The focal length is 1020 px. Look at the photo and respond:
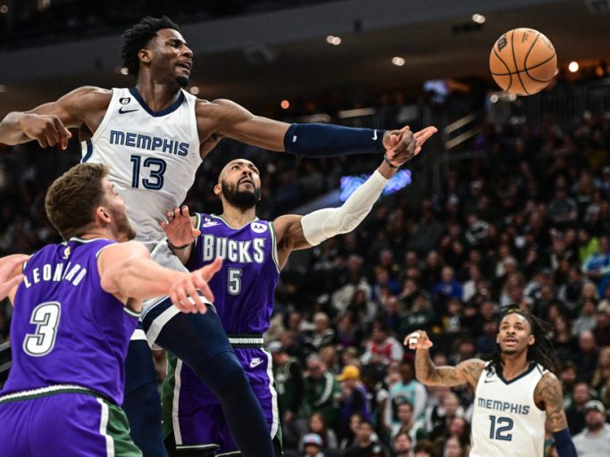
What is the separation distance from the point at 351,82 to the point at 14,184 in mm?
9826

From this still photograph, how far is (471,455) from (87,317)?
483 cm

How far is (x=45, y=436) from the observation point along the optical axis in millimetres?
4023

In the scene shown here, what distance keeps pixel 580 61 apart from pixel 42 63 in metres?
13.4

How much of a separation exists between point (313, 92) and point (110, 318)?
2495 cm

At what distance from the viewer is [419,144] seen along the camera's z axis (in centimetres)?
589

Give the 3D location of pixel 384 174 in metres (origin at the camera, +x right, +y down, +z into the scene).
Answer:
(0.50, -0.34, 6.39)

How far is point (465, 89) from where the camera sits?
91.2ft

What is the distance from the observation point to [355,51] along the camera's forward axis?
24172mm

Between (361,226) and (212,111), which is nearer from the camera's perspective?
(212,111)

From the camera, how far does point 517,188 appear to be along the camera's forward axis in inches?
732

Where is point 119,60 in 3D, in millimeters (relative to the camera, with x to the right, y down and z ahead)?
(-4453, -4036, 24418)

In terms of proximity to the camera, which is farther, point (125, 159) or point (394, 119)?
point (394, 119)

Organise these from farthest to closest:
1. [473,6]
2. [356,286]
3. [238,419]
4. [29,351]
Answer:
[473,6] > [356,286] > [238,419] > [29,351]

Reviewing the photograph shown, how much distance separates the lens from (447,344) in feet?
45.3

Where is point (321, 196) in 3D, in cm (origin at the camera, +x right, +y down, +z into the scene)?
(37, -70, 2254)

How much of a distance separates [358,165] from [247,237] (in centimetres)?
1604

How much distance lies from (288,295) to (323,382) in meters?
5.01

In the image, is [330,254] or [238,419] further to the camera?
[330,254]

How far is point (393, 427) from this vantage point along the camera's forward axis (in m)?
12.8

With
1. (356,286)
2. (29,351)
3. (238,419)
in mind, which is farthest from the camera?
(356,286)

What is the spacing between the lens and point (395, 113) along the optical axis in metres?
23.2

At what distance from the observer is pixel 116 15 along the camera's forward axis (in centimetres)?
2482
